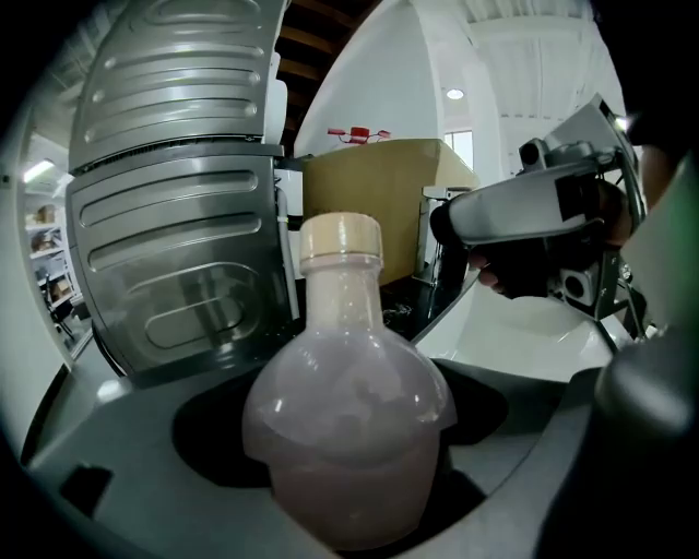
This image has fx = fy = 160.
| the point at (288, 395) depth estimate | 6.7 centimeters |
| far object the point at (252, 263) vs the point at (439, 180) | The point at (252, 263) |
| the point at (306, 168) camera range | 56.1 centimeters |
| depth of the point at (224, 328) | 34.4 centimeters |
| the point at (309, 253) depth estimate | 9.3 centimeters |
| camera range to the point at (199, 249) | 27.1 centimeters |
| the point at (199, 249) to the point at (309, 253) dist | 34.3 centimeters |
